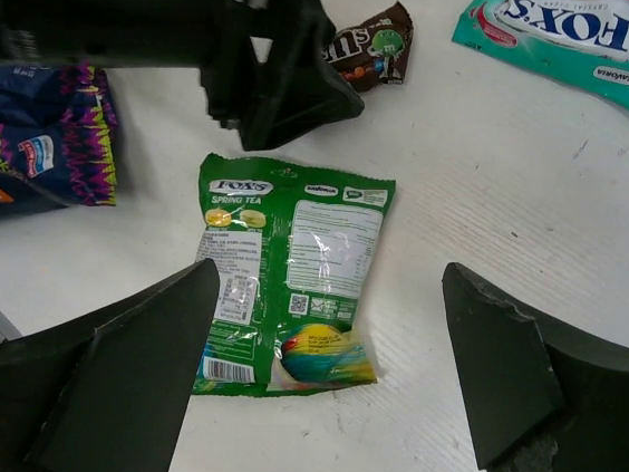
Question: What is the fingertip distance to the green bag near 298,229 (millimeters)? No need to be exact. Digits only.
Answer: 128

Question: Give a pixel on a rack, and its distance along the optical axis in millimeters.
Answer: No rack in view.

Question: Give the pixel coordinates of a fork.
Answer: Fork not found.

